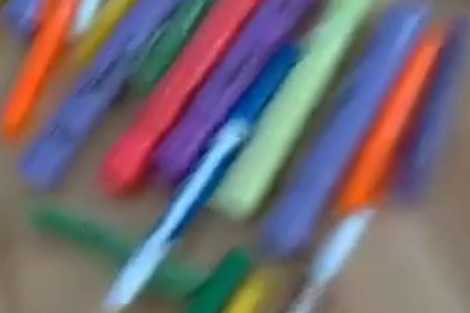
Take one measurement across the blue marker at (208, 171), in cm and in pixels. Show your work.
True size ~ 13.3 cm
Opposite edges: (112, 311), (294, 47)
Apparent size = sqrt((294 - 112)**2 + (311 - 47)**2) = 321 px
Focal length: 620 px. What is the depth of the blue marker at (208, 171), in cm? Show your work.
Depth = focal length * true size / apparent size = 620 * 13.3 / 321 = 25.7 cm
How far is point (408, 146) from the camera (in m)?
0.250
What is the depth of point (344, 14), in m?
0.258
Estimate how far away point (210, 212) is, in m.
0.262
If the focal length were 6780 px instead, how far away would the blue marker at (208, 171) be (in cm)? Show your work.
Depth = focal length * true size / apparent size = 6780 * 13.3 / 321 = 280.9 cm
